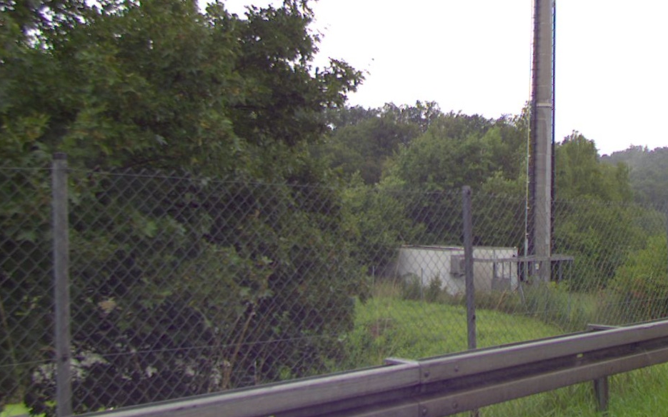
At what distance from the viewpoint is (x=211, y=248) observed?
4911 mm

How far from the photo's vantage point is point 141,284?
168 inches

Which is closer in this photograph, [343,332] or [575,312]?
[575,312]

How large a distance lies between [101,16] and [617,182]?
72179mm

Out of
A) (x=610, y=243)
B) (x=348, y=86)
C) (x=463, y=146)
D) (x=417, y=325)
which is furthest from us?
(x=463, y=146)

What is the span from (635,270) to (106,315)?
20555 millimetres

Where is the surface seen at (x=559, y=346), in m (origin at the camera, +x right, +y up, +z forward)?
(8.22, -4.85, 25.23)

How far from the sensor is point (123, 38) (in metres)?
4.66

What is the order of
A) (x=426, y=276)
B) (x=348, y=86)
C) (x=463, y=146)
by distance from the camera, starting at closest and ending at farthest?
(x=348, y=86) < (x=426, y=276) < (x=463, y=146)

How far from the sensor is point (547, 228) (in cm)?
4541

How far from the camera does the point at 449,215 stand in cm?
5180

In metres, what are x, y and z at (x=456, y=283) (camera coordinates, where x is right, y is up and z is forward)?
(7.11, -4.21, 40.51)

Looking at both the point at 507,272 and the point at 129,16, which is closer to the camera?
the point at 129,16

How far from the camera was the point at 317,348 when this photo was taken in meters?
32.0

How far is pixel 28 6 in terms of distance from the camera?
16.7 feet

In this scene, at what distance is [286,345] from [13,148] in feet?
96.0

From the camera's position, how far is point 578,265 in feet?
153

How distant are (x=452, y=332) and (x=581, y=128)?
141 ft

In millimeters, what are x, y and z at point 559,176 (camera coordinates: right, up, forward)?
(17083, 2323, 52307)

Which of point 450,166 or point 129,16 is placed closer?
point 129,16

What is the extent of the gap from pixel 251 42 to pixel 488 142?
170ft

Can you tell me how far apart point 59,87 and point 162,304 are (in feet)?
4.49

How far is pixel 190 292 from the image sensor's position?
4287mm
